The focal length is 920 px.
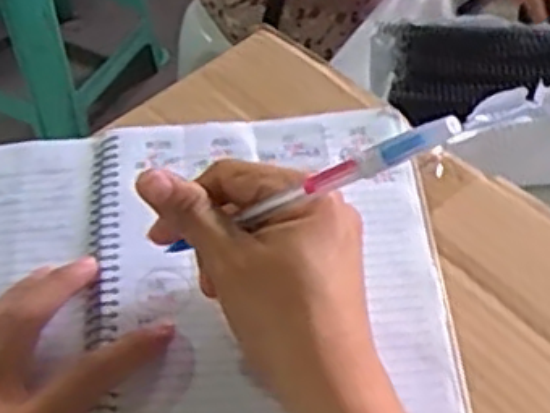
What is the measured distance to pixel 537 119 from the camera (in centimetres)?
78.7

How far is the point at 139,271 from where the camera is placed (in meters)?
0.425

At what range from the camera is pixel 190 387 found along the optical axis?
0.392 meters

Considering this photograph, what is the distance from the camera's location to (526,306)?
0.434m

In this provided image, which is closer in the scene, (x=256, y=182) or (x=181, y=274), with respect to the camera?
(x=256, y=182)

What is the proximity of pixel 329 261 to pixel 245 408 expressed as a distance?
0.084 meters

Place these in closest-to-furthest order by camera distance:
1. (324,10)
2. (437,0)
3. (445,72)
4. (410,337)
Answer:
(410,337) < (445,72) < (437,0) < (324,10)

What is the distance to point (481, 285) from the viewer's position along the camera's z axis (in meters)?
0.440

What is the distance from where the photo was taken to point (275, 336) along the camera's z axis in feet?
1.122

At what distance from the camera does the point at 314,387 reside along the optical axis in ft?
1.096

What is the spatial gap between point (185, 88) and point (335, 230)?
210mm

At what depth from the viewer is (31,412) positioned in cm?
35.7

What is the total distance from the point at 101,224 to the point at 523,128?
0.459m

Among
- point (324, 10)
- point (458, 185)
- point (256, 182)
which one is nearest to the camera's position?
point (256, 182)

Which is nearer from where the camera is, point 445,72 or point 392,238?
point 392,238

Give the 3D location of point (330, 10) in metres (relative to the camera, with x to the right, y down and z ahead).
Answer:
(0.082, -0.288, 1.362)

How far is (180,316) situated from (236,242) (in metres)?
0.069

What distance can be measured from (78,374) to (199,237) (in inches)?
2.98

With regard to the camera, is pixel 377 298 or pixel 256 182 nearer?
pixel 256 182

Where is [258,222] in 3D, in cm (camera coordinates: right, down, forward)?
(-0.7, 0.6, 36.4)

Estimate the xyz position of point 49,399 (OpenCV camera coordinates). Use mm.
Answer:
(-90, 77, 362)

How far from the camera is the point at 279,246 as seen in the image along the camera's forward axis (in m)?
0.349

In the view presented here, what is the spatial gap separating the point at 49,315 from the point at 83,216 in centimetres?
6.4
